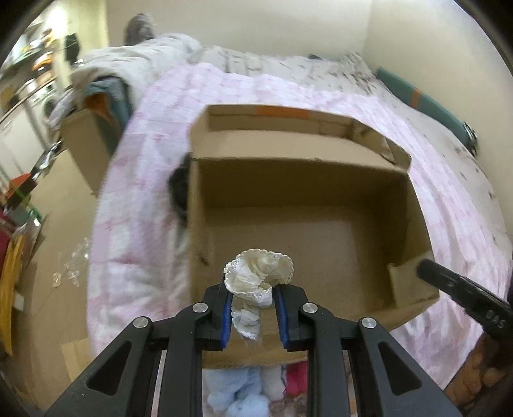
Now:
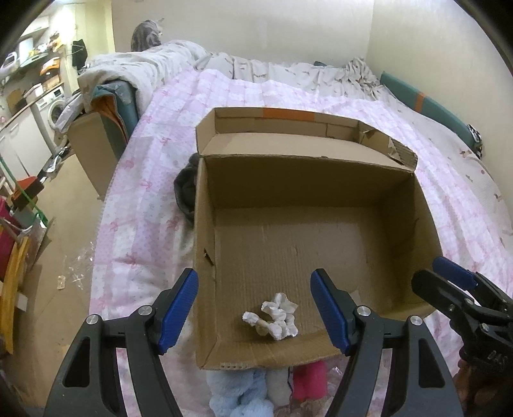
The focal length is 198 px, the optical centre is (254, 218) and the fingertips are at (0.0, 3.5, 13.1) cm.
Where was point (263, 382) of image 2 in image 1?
[258, 378]
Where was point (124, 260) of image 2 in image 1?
[120, 260]
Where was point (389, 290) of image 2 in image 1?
[379, 289]
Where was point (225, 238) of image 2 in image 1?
[218, 238]
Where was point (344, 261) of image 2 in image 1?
[336, 260]
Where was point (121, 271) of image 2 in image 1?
[118, 271]
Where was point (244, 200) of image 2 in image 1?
[237, 200]
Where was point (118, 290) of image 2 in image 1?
[115, 290]
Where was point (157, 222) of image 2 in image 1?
[151, 221]
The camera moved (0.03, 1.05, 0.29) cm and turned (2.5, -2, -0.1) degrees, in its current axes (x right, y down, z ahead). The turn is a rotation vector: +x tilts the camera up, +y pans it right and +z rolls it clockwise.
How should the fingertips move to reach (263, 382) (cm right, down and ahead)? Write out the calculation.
Same point in image 1: (258, 378)
Lens distortion: large, but it mostly cancels out here
With the camera's turn undone = (258, 378) rotated by (-2.5, 2, 0.1) degrees = (265, 393)
Parallax in y = 393 - 382 = 11 px
Pixels from centre = 393 - 218 = 175 px
Depth = (focal length · move down - pixels from centre · move ahead) / parallax = (198 · 1.05 - 175 · 0.29) / 11 = (207.9 - 50.75) / 11 = 157.15 / 11 = 14.3 cm
Right of the camera ≈ 0.9 cm
Down from the camera ≈ 16.0 cm
Offset = (right, down, depth) - fingertips = (0.9, 16.0, 14.3) - (0.0, 3.5, 13.1) = (0.9, 12.5, 1.2) cm
Between the fingers? no
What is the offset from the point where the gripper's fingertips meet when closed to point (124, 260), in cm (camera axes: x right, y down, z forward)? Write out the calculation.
Same point in image 1: (120, 260)
Lens distortion: too large to triangulate
Depth ≈ 23.1 cm
Right of the camera ≈ -18.2 cm
Down from the camera ≈ 6.1 cm
Offset = (right, down, depth) - fingertips = (-18.2, 6.1, 23.1) - (0.0, 3.5, 13.1) = (-18.2, 2.6, 10.0) cm
Between the fingers? no
